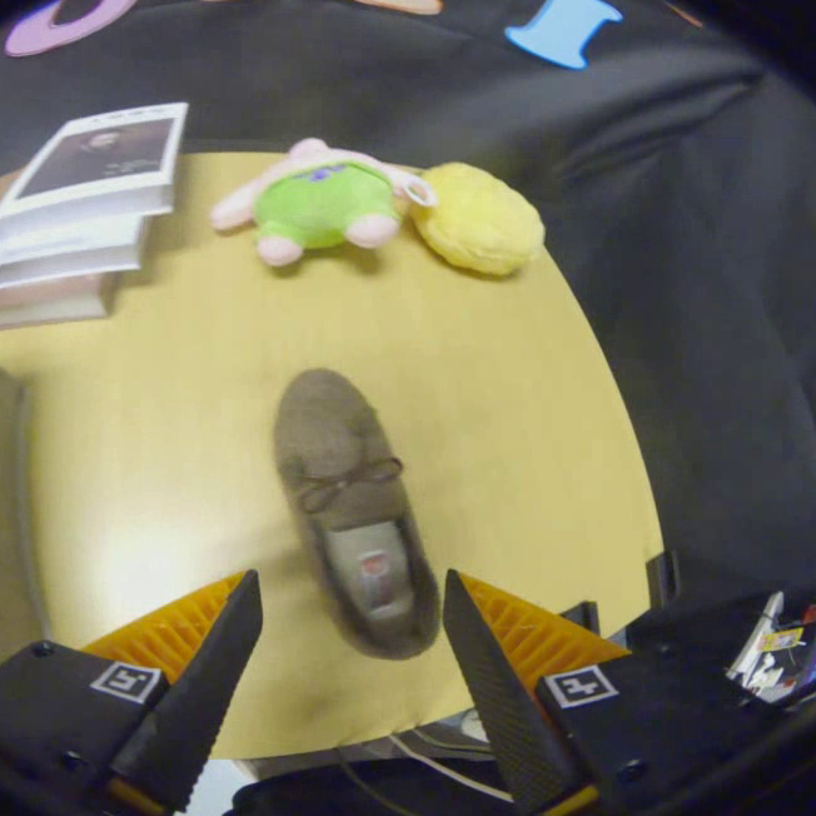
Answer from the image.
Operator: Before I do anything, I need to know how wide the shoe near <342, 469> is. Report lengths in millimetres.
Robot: That'd be about 68 millimetres.
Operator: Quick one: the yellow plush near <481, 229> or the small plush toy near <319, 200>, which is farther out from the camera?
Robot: The more distant is the yellow plush.
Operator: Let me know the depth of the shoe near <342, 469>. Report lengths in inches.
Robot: 9.6 inches from the camera.
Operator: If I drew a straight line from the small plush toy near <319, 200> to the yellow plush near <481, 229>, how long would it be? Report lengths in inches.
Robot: Approximately 7.1 inches.
